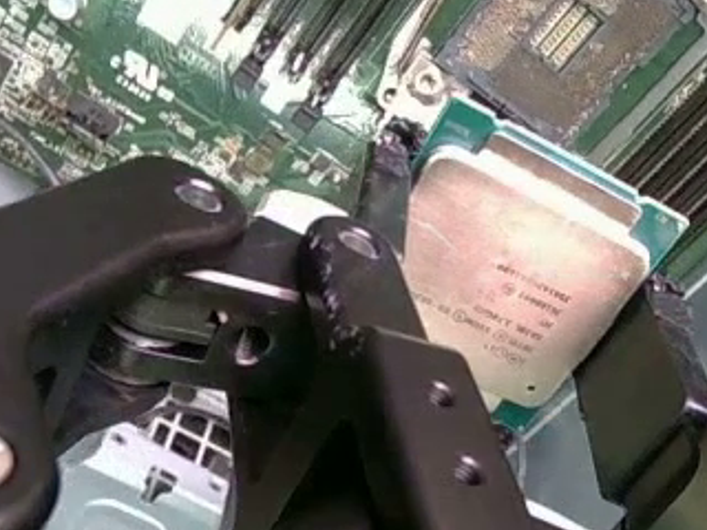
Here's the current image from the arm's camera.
Input: what depth is the surface at x=153, y=261 at
Report lengths in millimeters.
Output: 97 mm from the camera.
Input: Next: the surface at x=507, y=179 or the surface at x=341, y=78, which is closer to the camera?
Output: The surface at x=507, y=179 is nearer the lens.
Input: the depth at the surface at x=372, y=526 (millimeters)?
Output: About 77 mm from the camera.
Input: How far into the scene is the surface at x=248, y=270, counting from the camera (millimeters)?
Output: 109 mm from the camera.
Input: For this image, is the camera closer to the surface at x=447, y=305 or not, when compared with the surface at x=204, y=188?
Output: No.
